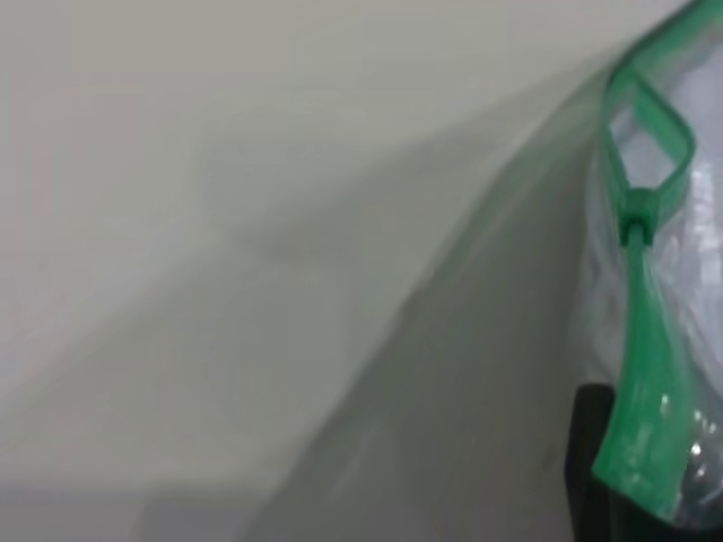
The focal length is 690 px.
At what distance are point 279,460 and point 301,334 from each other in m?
0.031

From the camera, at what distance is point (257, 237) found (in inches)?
7.02

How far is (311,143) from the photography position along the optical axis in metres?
0.195

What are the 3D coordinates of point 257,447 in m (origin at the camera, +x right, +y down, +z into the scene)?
(-0.026, 0.039, 0.162)

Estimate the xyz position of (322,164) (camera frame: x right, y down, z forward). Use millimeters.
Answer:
(-13, -32, 194)

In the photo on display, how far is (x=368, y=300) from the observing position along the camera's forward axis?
18.7 cm

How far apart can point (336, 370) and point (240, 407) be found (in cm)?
2.7

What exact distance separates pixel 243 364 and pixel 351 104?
87mm

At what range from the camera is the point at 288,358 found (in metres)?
0.171

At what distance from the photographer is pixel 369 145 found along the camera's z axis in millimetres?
203

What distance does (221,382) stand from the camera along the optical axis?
162 millimetres

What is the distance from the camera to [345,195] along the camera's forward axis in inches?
7.63

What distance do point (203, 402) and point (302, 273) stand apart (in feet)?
0.137

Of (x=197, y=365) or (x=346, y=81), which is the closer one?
(x=197, y=365)

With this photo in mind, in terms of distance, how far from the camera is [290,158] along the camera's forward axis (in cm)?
19.1

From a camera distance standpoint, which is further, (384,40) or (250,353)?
(384,40)
